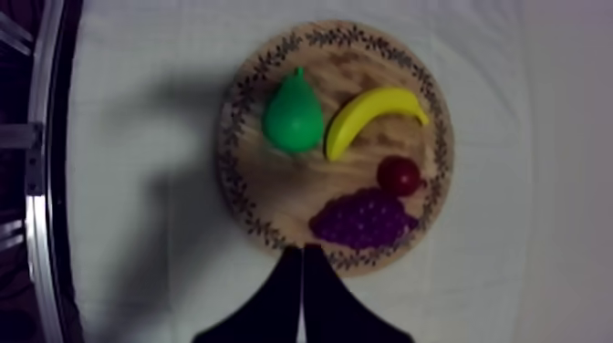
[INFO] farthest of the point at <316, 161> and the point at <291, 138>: the point at <316, 161>
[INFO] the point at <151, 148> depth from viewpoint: 35 cm
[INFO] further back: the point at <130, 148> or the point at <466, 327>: the point at <466, 327>
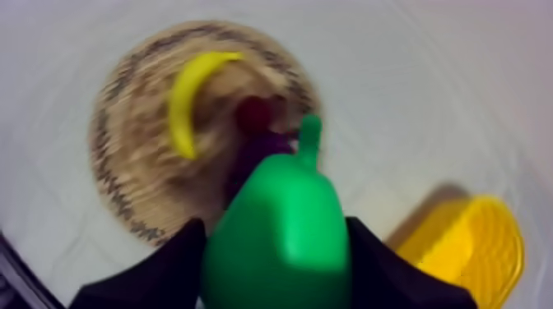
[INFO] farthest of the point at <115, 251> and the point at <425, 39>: the point at <425, 39>
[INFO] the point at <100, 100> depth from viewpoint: 37 cm
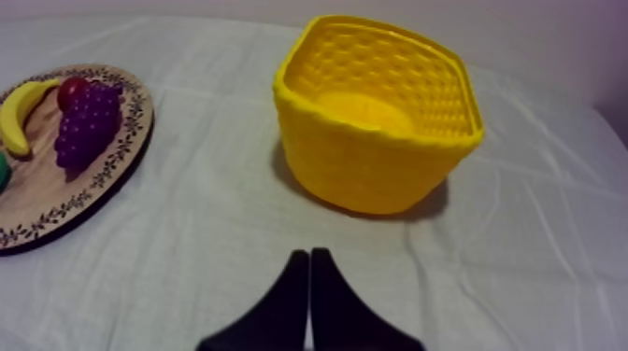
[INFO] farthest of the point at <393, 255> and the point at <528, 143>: the point at <528, 143>
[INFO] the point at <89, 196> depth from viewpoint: 28 cm
